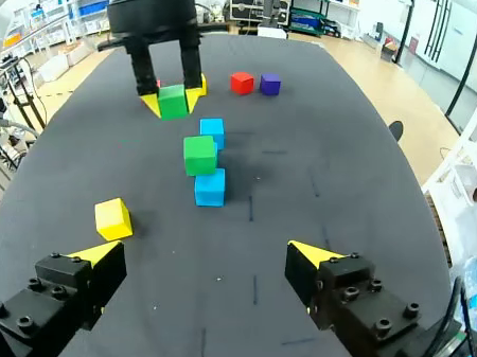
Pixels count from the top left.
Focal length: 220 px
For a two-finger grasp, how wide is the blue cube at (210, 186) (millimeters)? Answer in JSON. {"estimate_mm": 30}
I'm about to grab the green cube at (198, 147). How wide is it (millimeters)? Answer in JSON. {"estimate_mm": 30}
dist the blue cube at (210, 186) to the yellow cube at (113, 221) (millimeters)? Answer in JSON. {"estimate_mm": 103}
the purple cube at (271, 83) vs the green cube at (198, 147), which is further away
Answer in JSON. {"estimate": "purple cube"}
